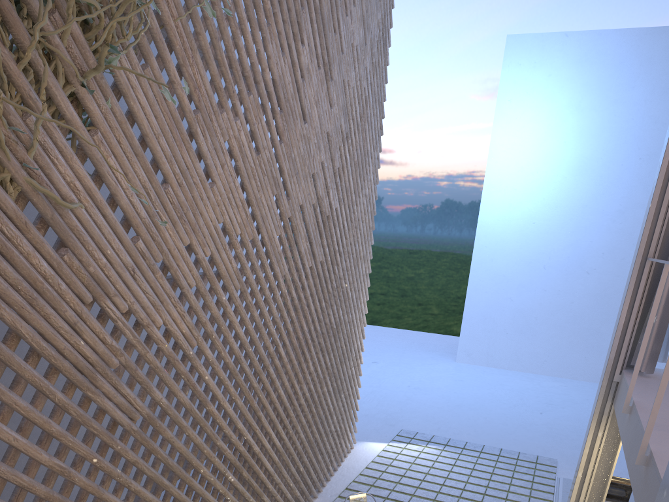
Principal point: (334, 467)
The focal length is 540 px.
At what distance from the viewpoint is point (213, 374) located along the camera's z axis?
7.71 ft

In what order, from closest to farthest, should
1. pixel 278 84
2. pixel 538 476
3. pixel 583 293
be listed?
pixel 278 84, pixel 538 476, pixel 583 293

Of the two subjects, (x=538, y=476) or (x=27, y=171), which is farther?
(x=538, y=476)

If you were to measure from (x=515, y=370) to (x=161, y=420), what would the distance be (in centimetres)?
767

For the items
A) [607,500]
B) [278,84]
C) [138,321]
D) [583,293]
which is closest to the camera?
[138,321]

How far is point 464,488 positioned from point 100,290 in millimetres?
3507

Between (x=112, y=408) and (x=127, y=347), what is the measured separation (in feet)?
0.82

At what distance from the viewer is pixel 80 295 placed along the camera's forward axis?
1440 mm

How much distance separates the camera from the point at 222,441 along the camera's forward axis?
2.41 metres

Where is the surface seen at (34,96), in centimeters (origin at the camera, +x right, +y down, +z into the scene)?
(-67, -82, 119)

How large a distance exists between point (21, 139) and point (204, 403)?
1.12m

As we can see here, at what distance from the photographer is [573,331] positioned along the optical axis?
814 centimetres

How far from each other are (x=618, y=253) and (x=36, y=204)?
8.23m

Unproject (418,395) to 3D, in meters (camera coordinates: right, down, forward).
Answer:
(1.09, -0.93, 6.99)

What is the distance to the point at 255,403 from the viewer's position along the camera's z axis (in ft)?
8.79

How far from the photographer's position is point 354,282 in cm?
416

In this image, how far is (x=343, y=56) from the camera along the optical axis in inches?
120

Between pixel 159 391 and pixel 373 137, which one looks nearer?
pixel 159 391

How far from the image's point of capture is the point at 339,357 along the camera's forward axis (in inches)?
163

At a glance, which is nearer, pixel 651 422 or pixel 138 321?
pixel 651 422

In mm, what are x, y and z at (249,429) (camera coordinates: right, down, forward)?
(-449, -202, 2856)

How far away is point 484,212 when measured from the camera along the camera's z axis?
26.4ft

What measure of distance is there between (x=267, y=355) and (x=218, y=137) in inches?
44.7
